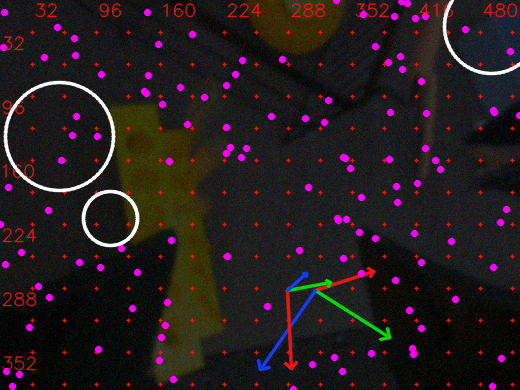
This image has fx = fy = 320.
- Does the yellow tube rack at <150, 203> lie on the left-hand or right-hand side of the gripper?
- Left, no doubt.
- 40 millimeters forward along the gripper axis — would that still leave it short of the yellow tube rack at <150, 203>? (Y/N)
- Y
